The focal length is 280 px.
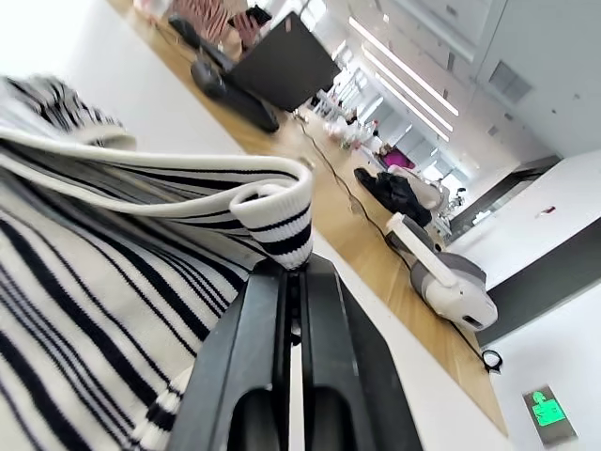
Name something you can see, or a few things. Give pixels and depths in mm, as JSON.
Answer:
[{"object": "cloth", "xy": [276, 211], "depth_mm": 67}]

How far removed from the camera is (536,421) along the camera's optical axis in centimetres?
106.6

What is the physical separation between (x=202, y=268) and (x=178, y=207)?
3.8 cm

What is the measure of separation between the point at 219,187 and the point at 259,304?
41 millimetres

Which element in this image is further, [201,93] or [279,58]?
[279,58]

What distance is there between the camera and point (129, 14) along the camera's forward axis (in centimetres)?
55.0

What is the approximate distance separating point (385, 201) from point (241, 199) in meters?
1.07

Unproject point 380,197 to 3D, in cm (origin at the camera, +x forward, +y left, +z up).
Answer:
(109.0, -31.4, 17.1)

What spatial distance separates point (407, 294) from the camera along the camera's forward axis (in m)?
0.50

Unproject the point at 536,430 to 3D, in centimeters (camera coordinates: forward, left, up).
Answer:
(103.5, -87.9, -69.5)

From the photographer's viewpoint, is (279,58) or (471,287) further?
(279,58)

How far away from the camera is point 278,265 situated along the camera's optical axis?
0.08 metres

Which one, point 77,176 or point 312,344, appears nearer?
point 312,344

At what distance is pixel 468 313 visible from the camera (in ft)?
1.54

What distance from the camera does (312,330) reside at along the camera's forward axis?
62 millimetres

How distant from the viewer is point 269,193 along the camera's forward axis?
73 millimetres

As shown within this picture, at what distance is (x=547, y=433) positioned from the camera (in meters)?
1.00

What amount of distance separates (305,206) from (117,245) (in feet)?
0.30
